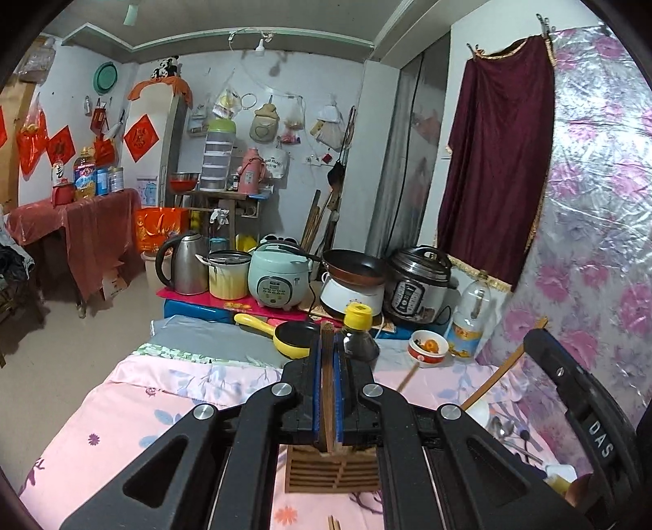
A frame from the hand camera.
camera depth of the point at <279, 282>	787 mm
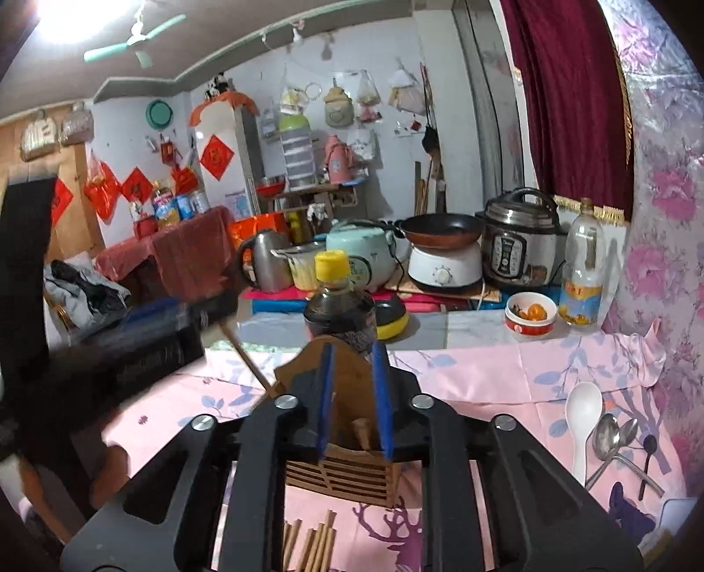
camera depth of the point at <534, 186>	839 mm
